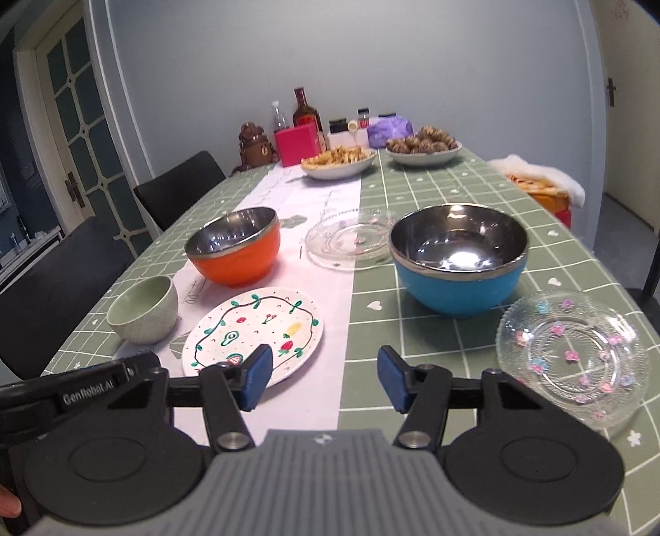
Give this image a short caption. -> Gripper facing a table of bowls and plates
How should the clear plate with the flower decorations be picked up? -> Grip it gently by the rim and keep it level, since it looks breakable and may be slippery.
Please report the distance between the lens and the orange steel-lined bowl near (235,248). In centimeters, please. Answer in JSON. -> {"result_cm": 33.2}
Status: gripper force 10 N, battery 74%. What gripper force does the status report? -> 10 N
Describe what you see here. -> A gripper's black arms with blue tips reach toward a long table with a green checked cloth, set with bowls and plates, with food and bottles at the far end.
